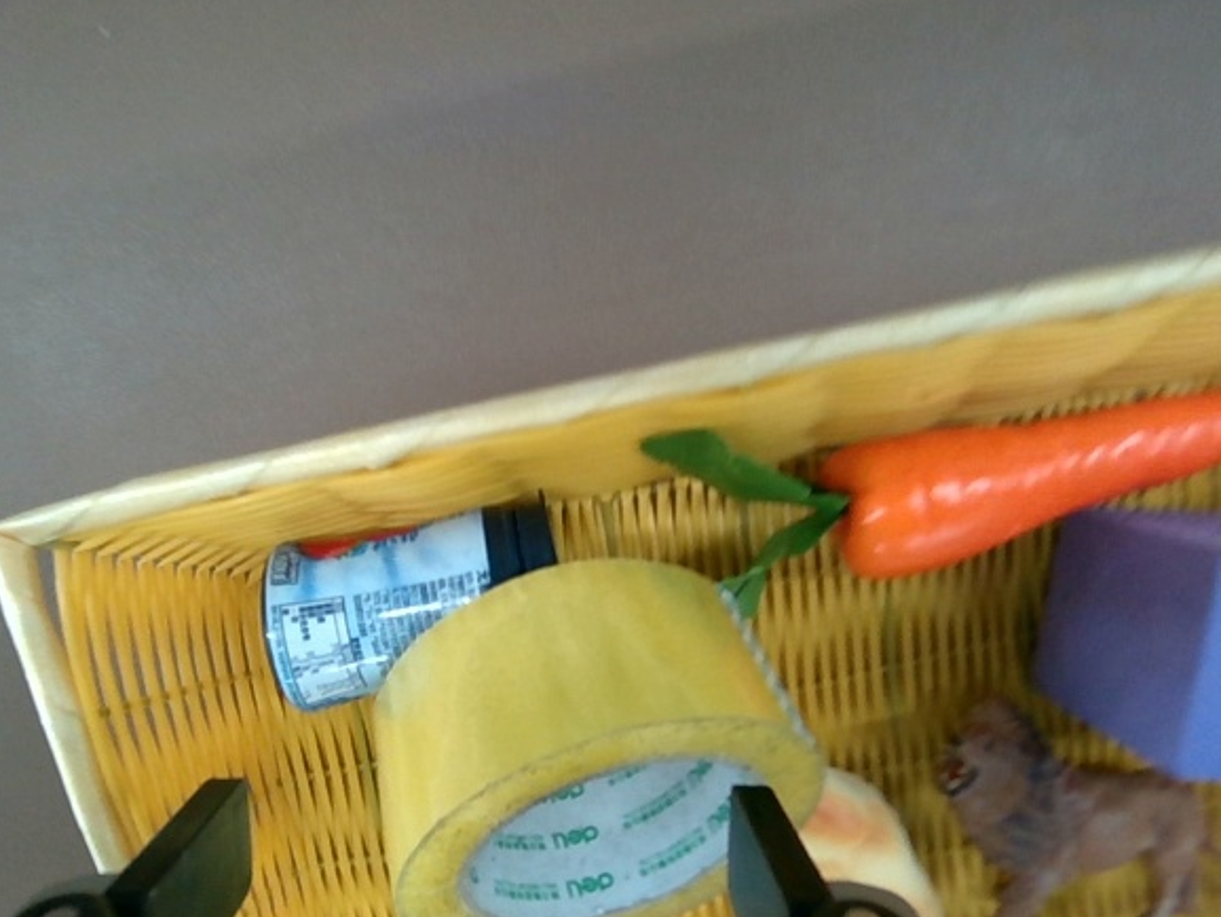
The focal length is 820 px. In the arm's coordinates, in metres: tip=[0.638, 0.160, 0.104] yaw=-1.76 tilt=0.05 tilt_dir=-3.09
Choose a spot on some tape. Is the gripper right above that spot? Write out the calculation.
Tape: pixel (571, 725)
Spot straight below the gripper: (498, 784)
Offset right in the image ~ 0.015 m
Offset up in the image ~ 0.011 m
Image right, in the arm's axes = (cos(yaw), sin(yaw)) = (cos(-1.76), sin(-1.76)) = (-0.188, -0.982)
Image up, in the arm's axes = (-sin(yaw), cos(yaw)) = (0.982, -0.188)
Move = offset right * image right + offset up * image up = 0.015 * (-0.188, -0.982) + 0.011 * (0.982, -0.188) = (0.008, -0.017) m
New position = tip + move = (0.638, 0.160) + (0.008, -0.017) = (0.646, 0.143) m
Length of the move = sqrt(0.008**2 + (-0.017)**2) = 0.019 m
Lined up (within 0.02 m)? 0.019 < 0.02, so yes
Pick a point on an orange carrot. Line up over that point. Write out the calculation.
Orange carrot: pixel (941, 493)
Spot straight below the gripper: (498, 784)
Offset right in the image ~ 0.118 m
Offset up in the image ~ 0.051 m
Image right, in the arm's axes = (cos(yaw), sin(yaw)) = (cos(-1.76), sin(-1.76)) = (-0.188, -0.982)
Image up, in the arm's axes = (-sin(yaw), cos(yaw)) = (0.982, -0.188)
Move = offset right * image right + offset up * image up = 0.118 * (-0.188, -0.982) + 0.051 * (0.982, -0.188) = (0.028, -0.125) m
New position = tip + move = (0.638, 0.160) + (0.028, -0.125) = (0.666, 0.035) m
Length of the move = sqrt(0.028**2 + (-0.125)**2) = 0.128 m
Lined up already (within 0.02 m)? 0.128 >= 0.02, so no
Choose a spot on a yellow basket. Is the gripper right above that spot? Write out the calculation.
Yellow basket: pixel (148, 672)
Spot straight below the gripper: (498, 784)
Offset right in the image ~ -0.094 m
Offset up in the image ~ 0.008 m
Image right, in the arm's axes = (cos(yaw), sin(yaw)) = (cos(-1.76), sin(-1.76)) = (-0.188, -0.982)
Image up, in the arm's axes = (-sin(yaw), cos(yaw)) = (0.982, -0.188)
Move = offset right * image right + offset up * image up = -0.094 * (-0.188, -0.982) + 0.008 * (0.982, -0.188) = (0.026, 0.091) m
New position = tip + move = (0.638, 0.160) + (0.026, 0.091) = (0.664, 0.251) m
Length of the move = sqrt(0.026**2 + 0.091**2) = 0.095 m
Lined up (within 0.02 m)? 0.095 >= 0.02, so no
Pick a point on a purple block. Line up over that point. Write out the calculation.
Purple block: pixel (1129, 641)
Spot straight below the gripper: (498, 784)
Offset right in the image ~ 0.177 m
Offset up in the image ~ 0.008 m
Image right, in the arm's axes = (cos(yaw), sin(yaw)) = (cos(-1.76), sin(-1.76)) = (-0.188, -0.982)
Image up, in the arm's axes = (-sin(yaw), cos(yaw)) = (0.982, -0.188)
Move = offset right * image right + offset up * image up = 0.177 * (-0.188, -0.982) + 0.008 * (0.982, -0.188) = (-0.025, -0.175) m
New position = tip + move = (0.638, 0.160) + (-0.025, -0.175) = (0.613, -0.015) m
Length of the move = sqrt((-0.025)**2 + (-0.175)**2) = 0.177 m
Lined up already (within 0.02 m)? 0.177 >= 0.02, so no
